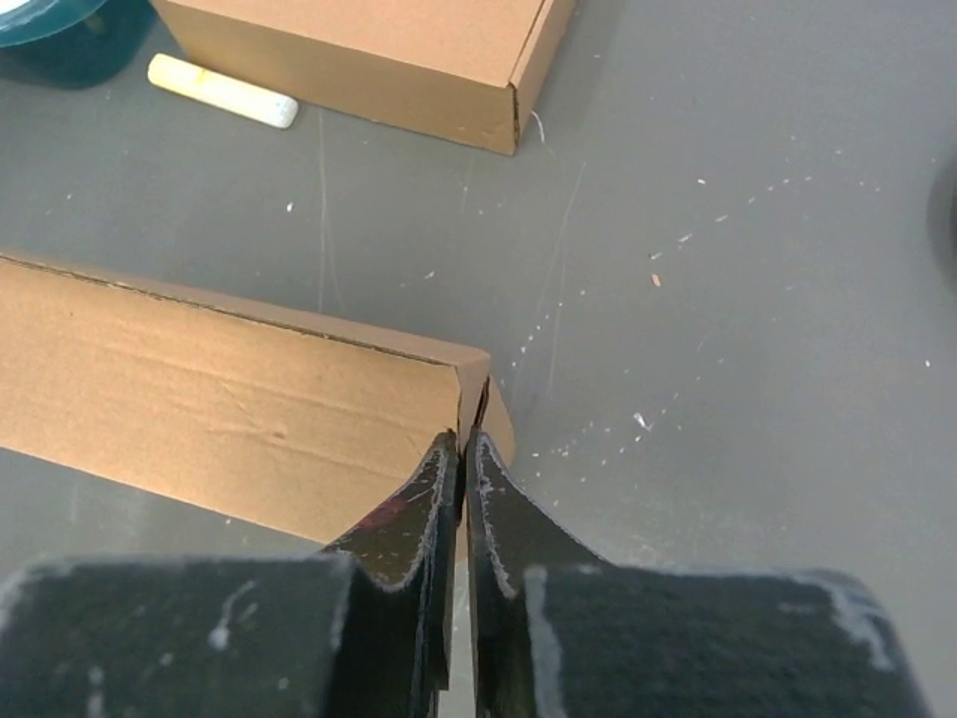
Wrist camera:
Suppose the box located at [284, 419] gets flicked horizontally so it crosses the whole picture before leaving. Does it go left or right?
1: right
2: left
1
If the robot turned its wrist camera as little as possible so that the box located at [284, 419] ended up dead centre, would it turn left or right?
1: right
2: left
2
